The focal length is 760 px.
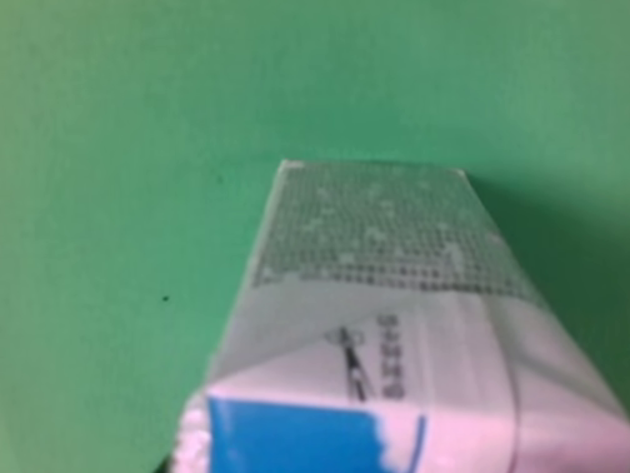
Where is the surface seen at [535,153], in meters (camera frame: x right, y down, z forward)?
(0.051, -0.019, 0.178)

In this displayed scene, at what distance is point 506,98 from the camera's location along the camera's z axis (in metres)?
0.174

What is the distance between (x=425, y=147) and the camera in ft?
0.580

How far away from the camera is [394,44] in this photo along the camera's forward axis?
0.170m

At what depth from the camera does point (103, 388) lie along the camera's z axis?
7.52 inches

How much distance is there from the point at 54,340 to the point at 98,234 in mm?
30

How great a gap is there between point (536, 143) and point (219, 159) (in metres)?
0.074

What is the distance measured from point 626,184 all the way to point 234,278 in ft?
0.314

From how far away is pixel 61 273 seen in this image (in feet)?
0.598

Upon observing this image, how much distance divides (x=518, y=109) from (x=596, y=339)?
0.204 feet

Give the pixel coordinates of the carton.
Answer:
(418, 373)

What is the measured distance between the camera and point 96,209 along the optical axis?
17.8 cm

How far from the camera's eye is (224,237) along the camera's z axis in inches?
7.12

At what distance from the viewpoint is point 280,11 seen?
0.550 ft

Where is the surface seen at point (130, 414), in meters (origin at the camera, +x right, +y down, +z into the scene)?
(-0.047, 0.045, 0.193)
